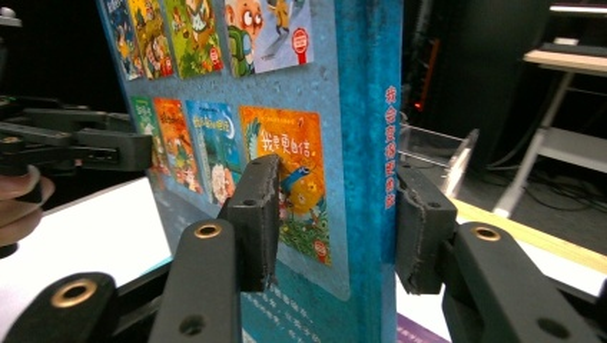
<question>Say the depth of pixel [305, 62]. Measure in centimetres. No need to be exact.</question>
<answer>That's 8 centimetres.</answer>
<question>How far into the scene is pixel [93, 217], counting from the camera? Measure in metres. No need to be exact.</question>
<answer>Around 0.43 metres.</answer>
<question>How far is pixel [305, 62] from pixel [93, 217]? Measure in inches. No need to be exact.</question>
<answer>About 18 inches apart.</answer>
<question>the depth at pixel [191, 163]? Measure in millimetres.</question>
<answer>Roughly 183 millimetres.</answer>
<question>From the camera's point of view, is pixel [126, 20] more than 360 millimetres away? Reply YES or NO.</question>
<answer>NO</answer>
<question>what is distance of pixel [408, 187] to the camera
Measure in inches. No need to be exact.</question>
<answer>Estimated at 3 inches.</answer>
